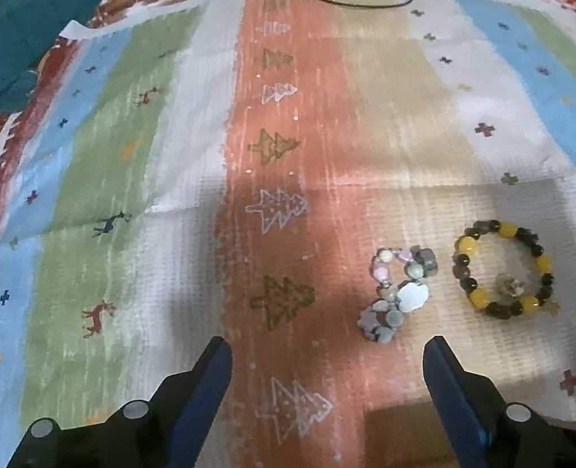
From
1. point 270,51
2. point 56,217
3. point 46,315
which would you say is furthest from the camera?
point 270,51

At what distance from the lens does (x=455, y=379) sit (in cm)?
8.3

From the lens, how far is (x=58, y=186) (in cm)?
30.2

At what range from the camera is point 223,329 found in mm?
212

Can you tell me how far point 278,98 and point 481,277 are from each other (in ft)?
0.773

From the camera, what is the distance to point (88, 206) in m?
0.280

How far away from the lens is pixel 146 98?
34.4cm

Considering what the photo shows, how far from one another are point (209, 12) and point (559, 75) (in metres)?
0.493

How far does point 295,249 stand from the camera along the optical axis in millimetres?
235

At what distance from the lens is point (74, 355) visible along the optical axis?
0.704 ft

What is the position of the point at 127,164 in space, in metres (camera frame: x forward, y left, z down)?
(0.297, 0.150, -0.066)

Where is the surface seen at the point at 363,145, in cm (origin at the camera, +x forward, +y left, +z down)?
(27.6, -6.1, -7.3)

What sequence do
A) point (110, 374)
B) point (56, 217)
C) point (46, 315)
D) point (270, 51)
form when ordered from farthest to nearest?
point (270, 51), point (56, 217), point (46, 315), point (110, 374)

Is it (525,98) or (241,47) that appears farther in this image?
(241,47)

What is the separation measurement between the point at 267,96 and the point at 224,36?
0.491 feet

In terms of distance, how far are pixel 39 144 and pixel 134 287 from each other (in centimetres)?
27.7

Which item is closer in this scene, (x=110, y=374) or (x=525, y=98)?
(x=110, y=374)

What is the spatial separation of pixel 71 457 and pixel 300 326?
6.38 inches

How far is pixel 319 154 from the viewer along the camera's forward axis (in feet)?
0.900

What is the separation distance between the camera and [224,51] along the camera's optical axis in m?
0.366

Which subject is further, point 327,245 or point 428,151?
point 428,151

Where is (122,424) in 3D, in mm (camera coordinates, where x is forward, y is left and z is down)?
(68, 41, 45)
